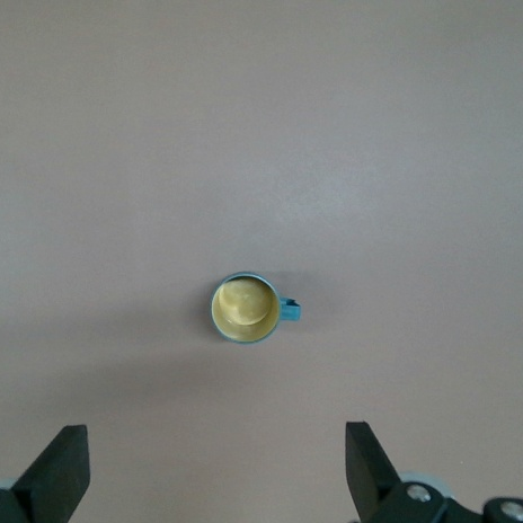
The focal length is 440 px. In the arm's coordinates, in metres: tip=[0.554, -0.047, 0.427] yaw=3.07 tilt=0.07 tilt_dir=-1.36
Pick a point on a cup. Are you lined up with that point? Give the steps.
Cup: at (249, 309)
Spot straight below the gripper: (241, 301)
Gap right in the picture ≈ 0.010 m
Gap up in the picture ≈ -0.011 m
Picture right, in the arm's axes = (cos(yaw), sin(yaw)) = (cos(3.07), sin(3.07)) = (-0.997, 0.072)
Picture up, in the arm's axes = (-sin(yaw), cos(yaw)) = (-0.072, -0.997)
Move = gap right × picture right + gap up × picture up = 0.010 × (-0.997, 0.072) + (-0.011) × (-0.072, -0.997) = (-0.009, 0.012) m
Target = tip + move = (0.554, -0.047) + (-0.009, 0.012) = (0.545, -0.035) m
Distance to move = √((-0.009)² + 0.012²) = 0.015 m
Lined up (within 0.02 m)? 0.015 < 0.02, so yes
